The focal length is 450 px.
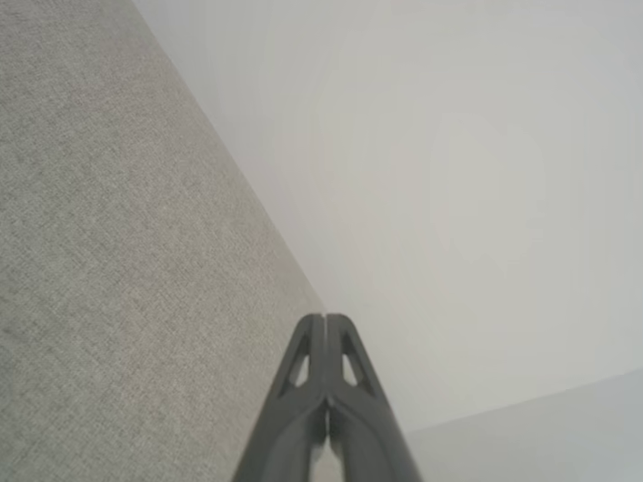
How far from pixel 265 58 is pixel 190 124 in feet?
0.738

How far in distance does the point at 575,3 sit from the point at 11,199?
1.725 feet

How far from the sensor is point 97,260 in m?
0.219

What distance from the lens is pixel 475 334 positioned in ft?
2.398

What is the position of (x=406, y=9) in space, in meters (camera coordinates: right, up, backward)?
(0.095, 0.259, -0.506)

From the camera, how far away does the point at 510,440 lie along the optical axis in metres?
0.801

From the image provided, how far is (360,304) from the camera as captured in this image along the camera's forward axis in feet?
2.376

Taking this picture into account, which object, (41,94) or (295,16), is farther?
(295,16)

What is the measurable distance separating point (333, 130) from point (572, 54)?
284 millimetres

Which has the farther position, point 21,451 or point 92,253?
point 92,253

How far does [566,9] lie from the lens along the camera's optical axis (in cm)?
46.4

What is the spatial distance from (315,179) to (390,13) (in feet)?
0.732

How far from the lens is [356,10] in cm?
51.4

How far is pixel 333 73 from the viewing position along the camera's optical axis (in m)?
0.549

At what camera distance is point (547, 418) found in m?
0.785

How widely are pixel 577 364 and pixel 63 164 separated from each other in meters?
0.790

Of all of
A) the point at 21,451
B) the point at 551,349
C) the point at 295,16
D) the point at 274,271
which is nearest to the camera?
the point at 21,451

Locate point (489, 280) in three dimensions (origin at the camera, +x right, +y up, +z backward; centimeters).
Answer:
(25.3, -6.0, -67.1)

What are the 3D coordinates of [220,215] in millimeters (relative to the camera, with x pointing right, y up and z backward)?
(-75, 18, -334)

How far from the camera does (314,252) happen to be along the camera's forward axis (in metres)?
0.682

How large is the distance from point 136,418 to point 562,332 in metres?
0.688

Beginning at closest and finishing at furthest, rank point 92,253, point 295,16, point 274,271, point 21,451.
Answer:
1. point 21,451
2. point 92,253
3. point 274,271
4. point 295,16

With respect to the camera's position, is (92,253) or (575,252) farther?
(575,252)
